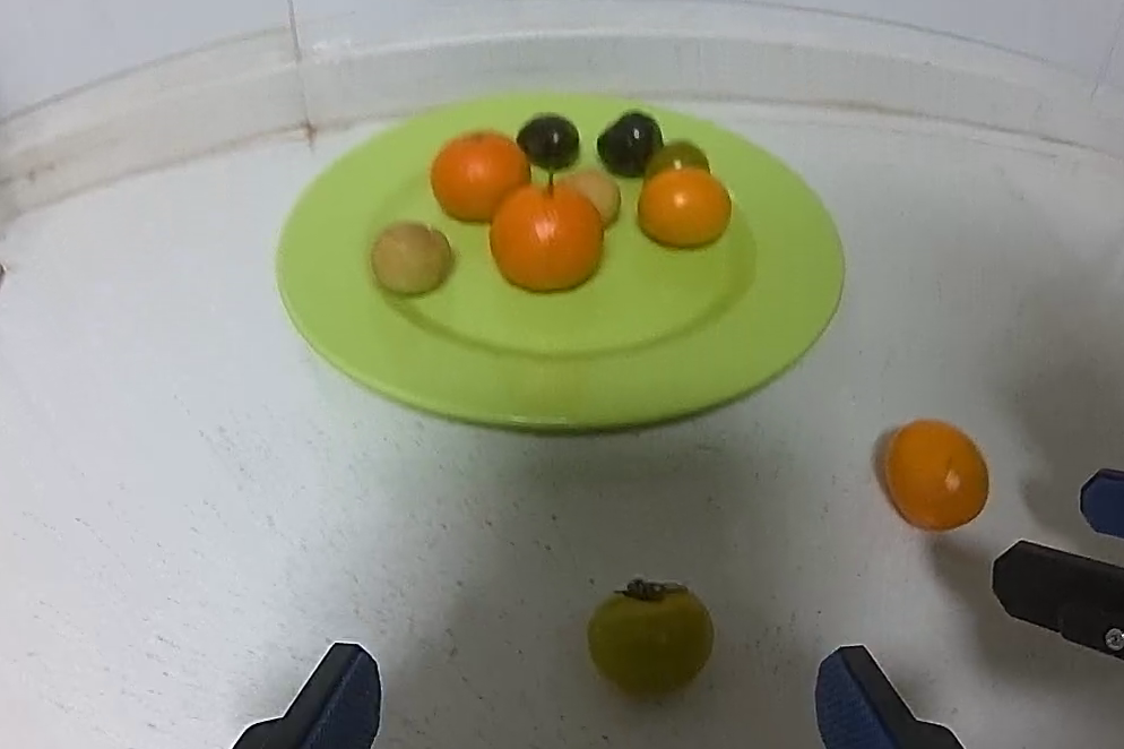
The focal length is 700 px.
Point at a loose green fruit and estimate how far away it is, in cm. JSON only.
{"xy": [648, 639], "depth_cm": 15.3}
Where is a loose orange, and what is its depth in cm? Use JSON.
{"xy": [936, 474], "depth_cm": 18.4}
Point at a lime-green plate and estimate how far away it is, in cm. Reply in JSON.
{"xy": [719, 336], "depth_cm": 22.6}
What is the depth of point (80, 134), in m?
0.285
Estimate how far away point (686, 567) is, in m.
0.190
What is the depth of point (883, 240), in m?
0.295
